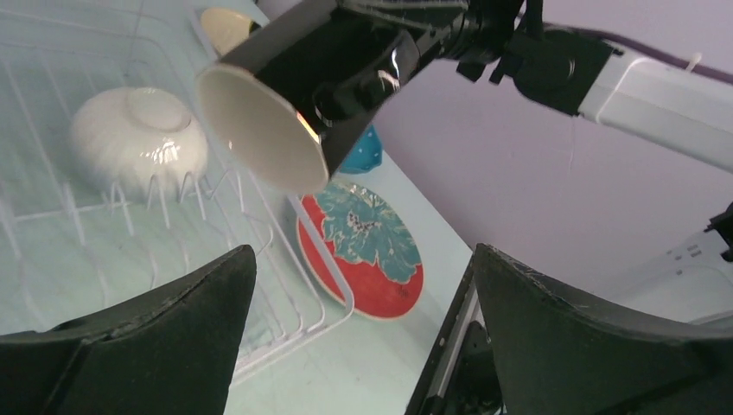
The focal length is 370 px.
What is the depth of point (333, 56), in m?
0.18
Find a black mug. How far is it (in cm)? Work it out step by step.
Location: (296, 90)
Opposite edges: (248, 38), (364, 129)
Size in pixels = √((364 − 248)² + (129 − 38)²) = 147 px
Real size ≈ 7.1 cm
Distance = focal length × real size ÷ size in pixels = 370 × 7.1 ÷ 147 = 17.9 cm
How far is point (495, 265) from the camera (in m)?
0.12
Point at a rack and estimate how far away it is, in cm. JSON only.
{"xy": [95, 246], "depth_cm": 31.9}
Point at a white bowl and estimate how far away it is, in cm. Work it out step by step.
Location: (138, 137)
Opposite edges: (139, 88), (139, 201)
Size in pixels = 201 − 88 = 113 px
Real size ≈ 9.9 cm
Distance = focal length × real size ÷ size in pixels = 370 × 9.9 ÷ 113 = 32.4 cm
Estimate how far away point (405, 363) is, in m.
0.48
